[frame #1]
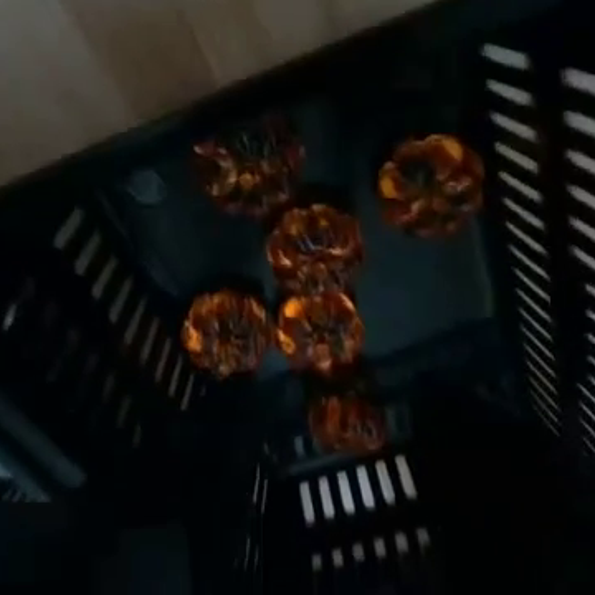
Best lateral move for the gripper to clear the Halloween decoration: left.
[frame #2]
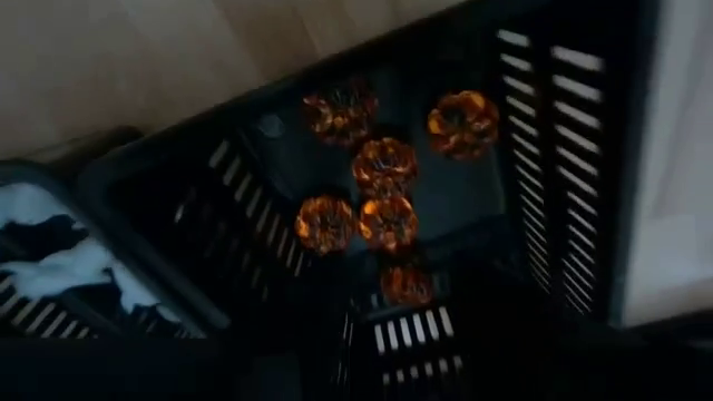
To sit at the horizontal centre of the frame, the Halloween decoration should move left.
